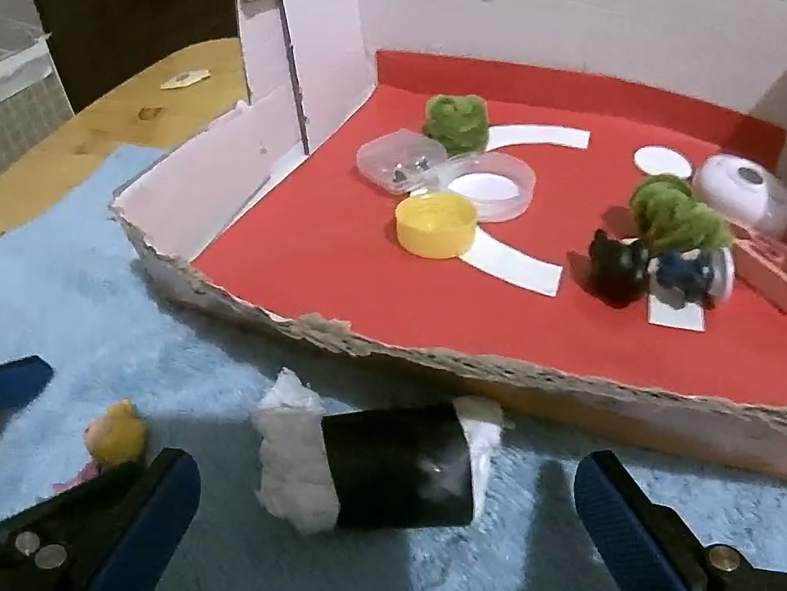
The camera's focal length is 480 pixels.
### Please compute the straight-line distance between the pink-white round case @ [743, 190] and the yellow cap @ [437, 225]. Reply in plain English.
Best guess: 0.137 m.

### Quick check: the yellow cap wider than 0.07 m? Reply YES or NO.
NO

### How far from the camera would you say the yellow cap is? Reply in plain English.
Estimated at 0.172 m.

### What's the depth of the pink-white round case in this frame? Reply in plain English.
Around 0.158 m.

